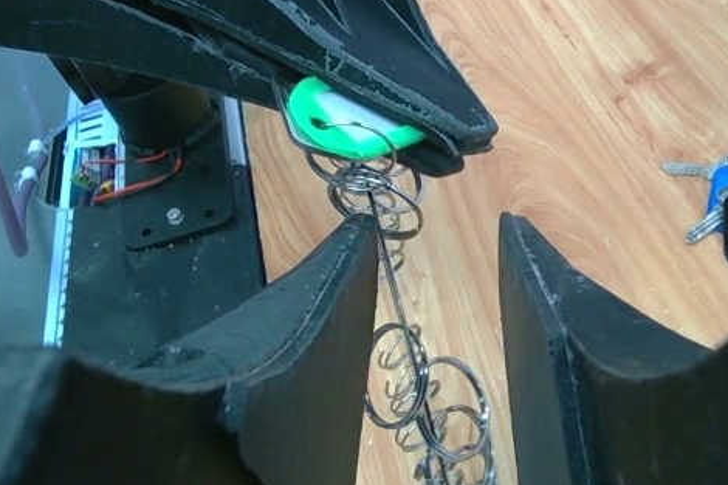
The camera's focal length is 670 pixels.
The sideways correction needed to align the end effector with the green tag at (330, 121) is 16mm to the left.
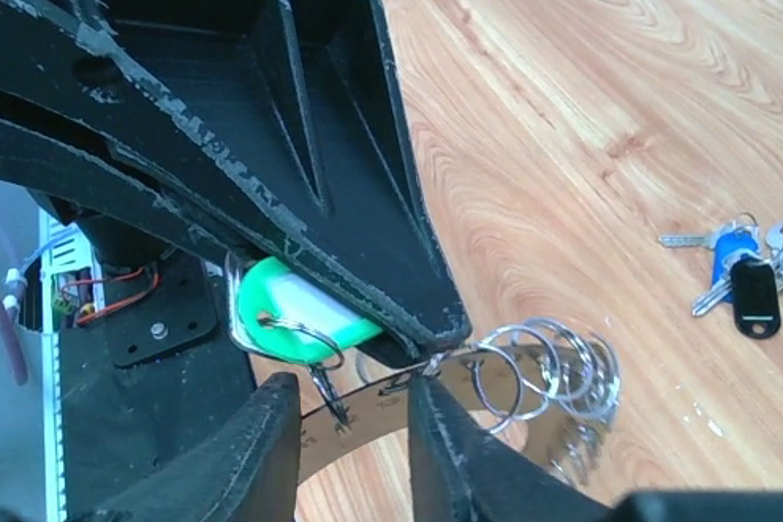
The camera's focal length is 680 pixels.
The sideways correction needed to align the end effector with the green tag at (277, 296) is 9mm to the left.
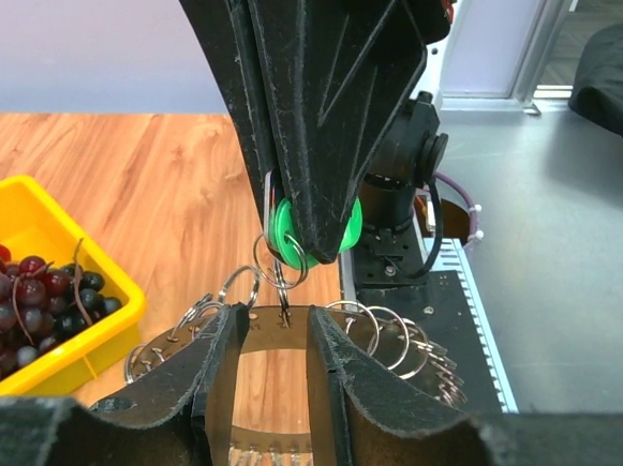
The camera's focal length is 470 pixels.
The sideways correction needed to align the end effector with the green tag at (281, 224) is 3mm to the right.
